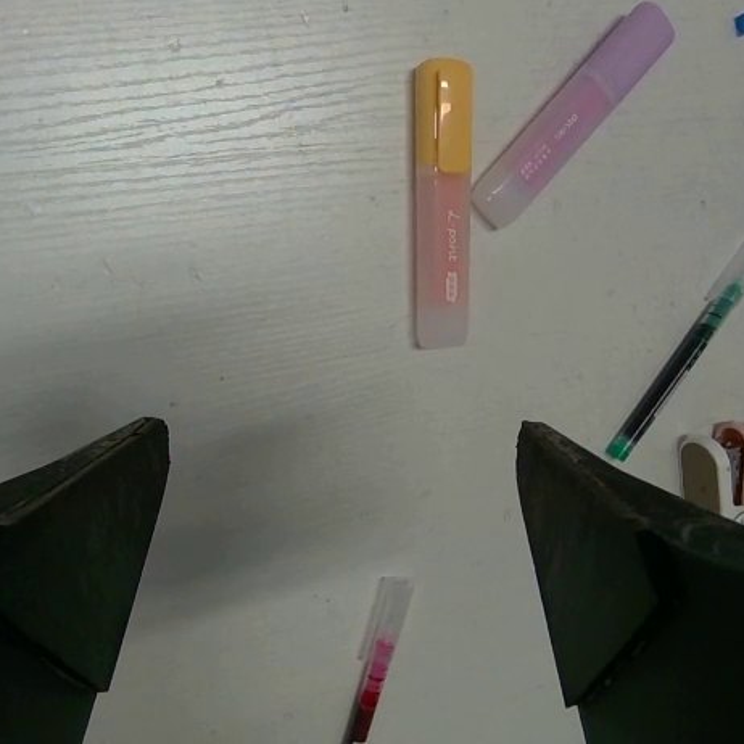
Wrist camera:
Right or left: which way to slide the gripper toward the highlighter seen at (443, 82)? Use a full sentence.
To grasp the highlighter seen at (443, 82), the jaws have to slide right.
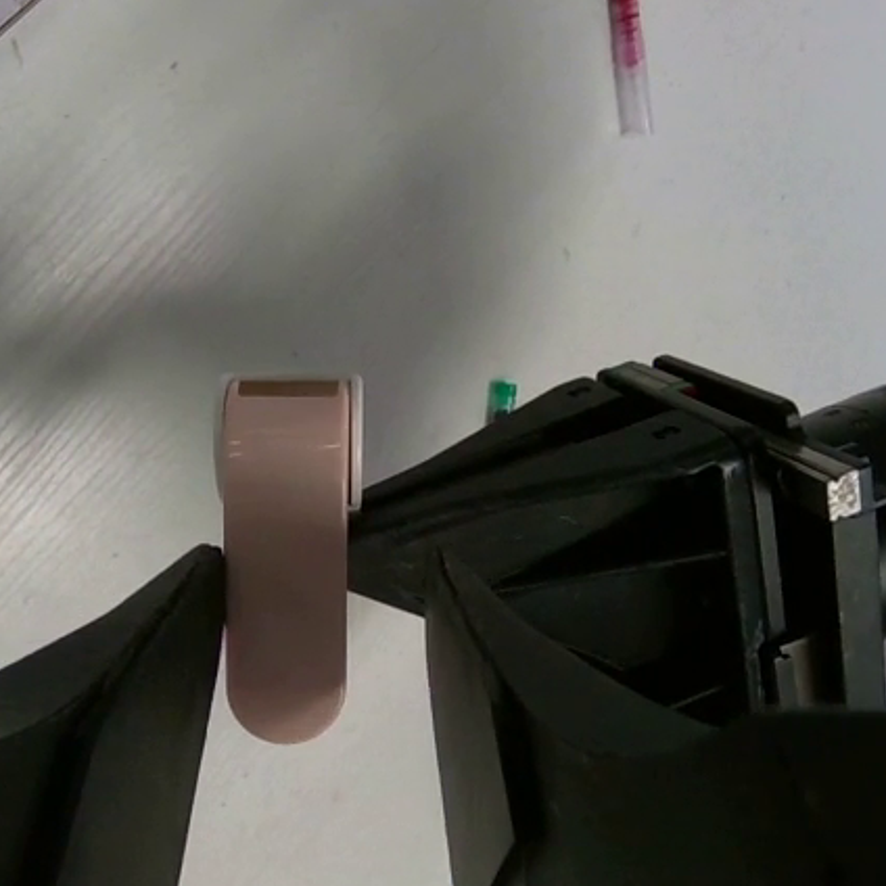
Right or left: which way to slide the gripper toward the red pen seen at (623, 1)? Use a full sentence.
To grasp the red pen seen at (623, 1), the jaws have to slide right.
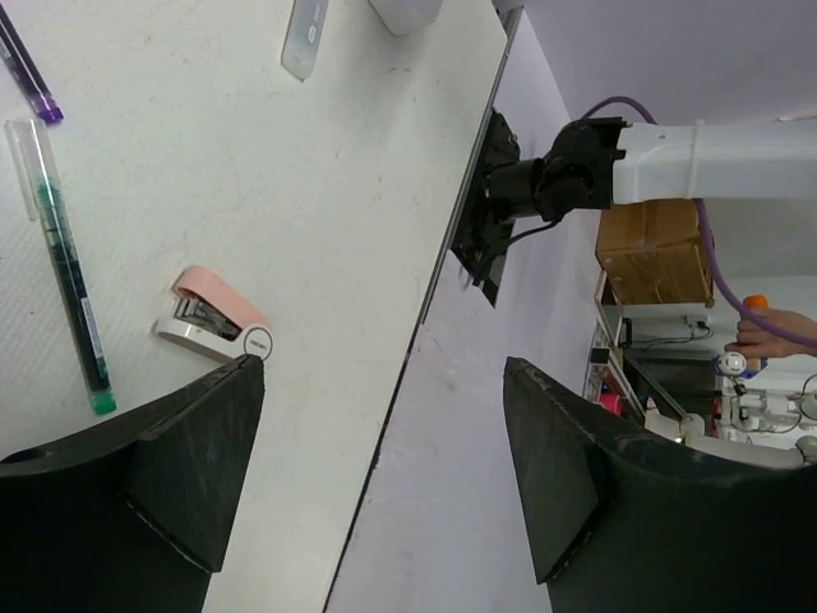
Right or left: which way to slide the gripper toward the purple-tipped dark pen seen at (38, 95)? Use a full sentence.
To grasp the purple-tipped dark pen seen at (38, 95), the jaws have to slide left.
